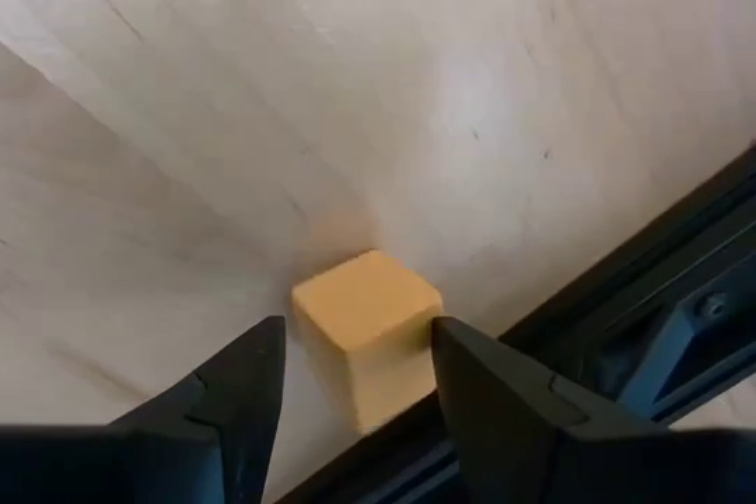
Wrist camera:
Operator: Measured horizontally, which side edge of the photo is a shorter distance from the black frame rail located at column 650, row 322: right or left?
Robot: Right.
Operator: Could the gripper sweep through the whole right half of the photo and hit the black frame rail located at column 650, row 322?
Robot: Yes.
